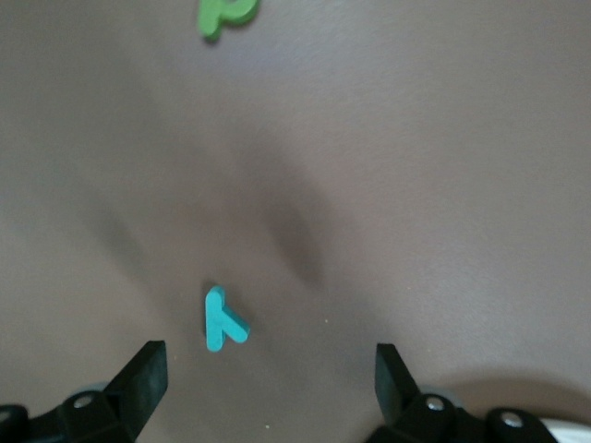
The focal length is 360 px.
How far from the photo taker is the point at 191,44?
16.7 cm

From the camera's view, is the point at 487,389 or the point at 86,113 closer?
the point at 86,113

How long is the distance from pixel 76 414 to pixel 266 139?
13.1 centimetres

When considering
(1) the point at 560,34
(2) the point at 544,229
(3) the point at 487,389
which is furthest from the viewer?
(3) the point at 487,389

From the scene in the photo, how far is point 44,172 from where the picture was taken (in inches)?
7.07

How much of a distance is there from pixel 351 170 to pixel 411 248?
53 mm

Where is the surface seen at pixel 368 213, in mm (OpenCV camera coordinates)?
(37, -5, 185)

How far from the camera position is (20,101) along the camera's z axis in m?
0.172

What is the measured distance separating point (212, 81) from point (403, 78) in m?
0.091

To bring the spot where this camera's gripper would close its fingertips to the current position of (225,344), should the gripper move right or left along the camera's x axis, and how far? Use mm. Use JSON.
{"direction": "left", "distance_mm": 30}

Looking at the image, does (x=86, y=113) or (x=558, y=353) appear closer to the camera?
(x=86, y=113)

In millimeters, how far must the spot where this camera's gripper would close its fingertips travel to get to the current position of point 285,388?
56

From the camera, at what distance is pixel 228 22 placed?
0.534ft

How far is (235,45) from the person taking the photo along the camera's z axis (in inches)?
6.58

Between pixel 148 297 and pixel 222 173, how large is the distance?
0.263ft

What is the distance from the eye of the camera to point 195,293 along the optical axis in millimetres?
194

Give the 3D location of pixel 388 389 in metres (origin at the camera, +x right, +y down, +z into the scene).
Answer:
(0.032, 0.060, 0.127)

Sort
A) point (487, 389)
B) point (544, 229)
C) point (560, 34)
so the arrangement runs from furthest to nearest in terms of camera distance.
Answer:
point (487, 389)
point (544, 229)
point (560, 34)

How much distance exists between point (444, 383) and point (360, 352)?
5.4cm

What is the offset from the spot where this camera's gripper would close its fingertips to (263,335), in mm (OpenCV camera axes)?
(-8, 3, 36)

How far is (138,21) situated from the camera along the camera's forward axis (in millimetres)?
165

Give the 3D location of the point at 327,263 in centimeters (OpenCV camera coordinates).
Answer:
(1.6, 2.2, 19.0)

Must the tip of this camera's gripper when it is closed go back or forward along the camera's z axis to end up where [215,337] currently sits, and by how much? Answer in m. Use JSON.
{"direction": "forward", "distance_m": 0.028}

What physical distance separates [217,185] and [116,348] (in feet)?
0.365

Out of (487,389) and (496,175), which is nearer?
(496,175)

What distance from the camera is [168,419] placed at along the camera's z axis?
0.211 meters

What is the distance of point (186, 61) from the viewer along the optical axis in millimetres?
169
